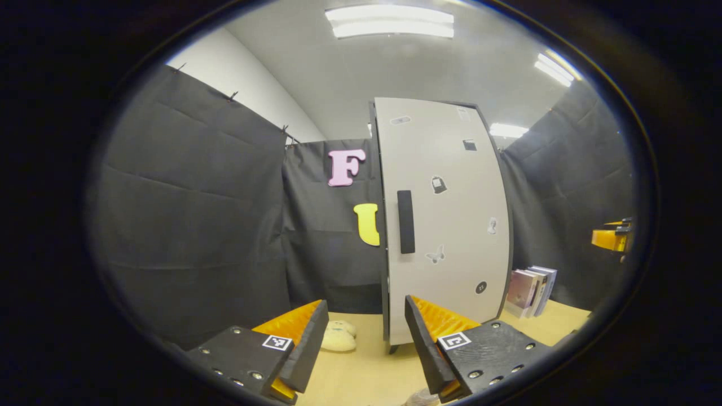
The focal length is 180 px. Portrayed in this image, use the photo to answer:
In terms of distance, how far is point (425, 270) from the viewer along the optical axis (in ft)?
1.327

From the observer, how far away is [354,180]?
124.7 centimetres

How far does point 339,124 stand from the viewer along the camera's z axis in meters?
2.933

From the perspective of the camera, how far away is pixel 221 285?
1.840ft

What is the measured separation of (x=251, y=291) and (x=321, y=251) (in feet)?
1.586

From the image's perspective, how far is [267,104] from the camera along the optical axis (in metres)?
1.497

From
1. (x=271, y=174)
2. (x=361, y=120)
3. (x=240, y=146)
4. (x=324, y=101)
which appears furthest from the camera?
(x=361, y=120)

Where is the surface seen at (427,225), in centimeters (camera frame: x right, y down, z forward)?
(16.8, 5.7, 42.6)

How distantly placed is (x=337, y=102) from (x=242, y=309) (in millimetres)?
2945

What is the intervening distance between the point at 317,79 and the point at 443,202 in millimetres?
2423

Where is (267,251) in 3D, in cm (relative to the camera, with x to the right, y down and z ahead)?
(-53.1, 29.5, 89.8)

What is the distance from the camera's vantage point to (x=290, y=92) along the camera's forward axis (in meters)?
1.932

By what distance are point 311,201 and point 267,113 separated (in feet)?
4.455

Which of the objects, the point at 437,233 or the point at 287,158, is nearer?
the point at 437,233

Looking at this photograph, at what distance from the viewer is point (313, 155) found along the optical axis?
1.320 metres

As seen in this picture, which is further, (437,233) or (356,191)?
(356,191)

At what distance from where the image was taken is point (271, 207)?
40.72 inches

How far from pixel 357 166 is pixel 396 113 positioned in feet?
2.615

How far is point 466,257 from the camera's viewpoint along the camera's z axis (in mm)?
394

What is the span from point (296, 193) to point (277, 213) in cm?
19.9

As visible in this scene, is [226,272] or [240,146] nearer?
[226,272]

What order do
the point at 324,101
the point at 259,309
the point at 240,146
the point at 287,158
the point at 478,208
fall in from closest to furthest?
the point at 478,208
the point at 259,309
the point at 240,146
the point at 287,158
the point at 324,101

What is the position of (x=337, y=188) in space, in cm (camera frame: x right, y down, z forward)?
(-16.0, -13.6, 121.7)
